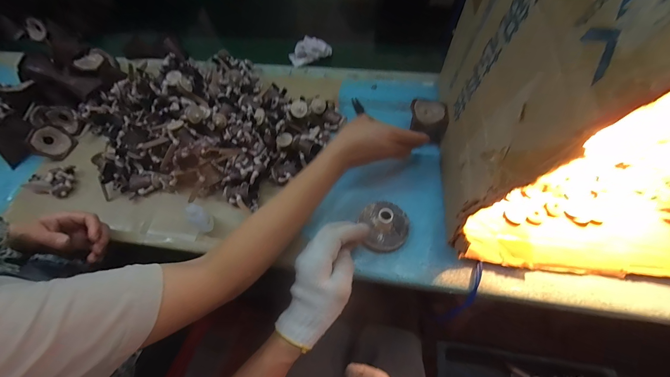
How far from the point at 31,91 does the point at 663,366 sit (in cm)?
140.3

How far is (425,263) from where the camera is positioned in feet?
1.360

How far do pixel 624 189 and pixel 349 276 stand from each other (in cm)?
44.2

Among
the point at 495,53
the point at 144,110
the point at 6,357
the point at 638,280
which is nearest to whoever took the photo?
the point at 6,357

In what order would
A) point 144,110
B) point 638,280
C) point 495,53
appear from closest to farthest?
point 495,53 < point 638,280 < point 144,110

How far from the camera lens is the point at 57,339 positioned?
9.39 inches

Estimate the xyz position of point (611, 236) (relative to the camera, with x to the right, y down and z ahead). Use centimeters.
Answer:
(39.2, 6.8, 40.3)

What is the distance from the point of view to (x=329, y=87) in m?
0.595

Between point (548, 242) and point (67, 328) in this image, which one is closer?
point (67, 328)

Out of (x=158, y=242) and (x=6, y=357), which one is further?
(x=158, y=242)

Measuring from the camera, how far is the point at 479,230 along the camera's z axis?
16.16 inches

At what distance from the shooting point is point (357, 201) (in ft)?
1.555

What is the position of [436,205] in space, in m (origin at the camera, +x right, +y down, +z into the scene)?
(0.162, 0.027, 0.455)

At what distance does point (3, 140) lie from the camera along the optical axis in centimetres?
53.4

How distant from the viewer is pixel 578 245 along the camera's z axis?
15.75 inches

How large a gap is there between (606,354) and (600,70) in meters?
0.888

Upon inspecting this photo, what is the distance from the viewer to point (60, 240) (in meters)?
0.398

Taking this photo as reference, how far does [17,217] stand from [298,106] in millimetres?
523

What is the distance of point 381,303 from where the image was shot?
554 mm

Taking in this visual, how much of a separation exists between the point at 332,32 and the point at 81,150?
41.31 inches

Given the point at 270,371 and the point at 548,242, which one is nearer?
the point at 270,371

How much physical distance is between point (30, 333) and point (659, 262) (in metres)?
0.700

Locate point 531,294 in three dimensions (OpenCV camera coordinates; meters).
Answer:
(0.265, 0.143, 0.384)
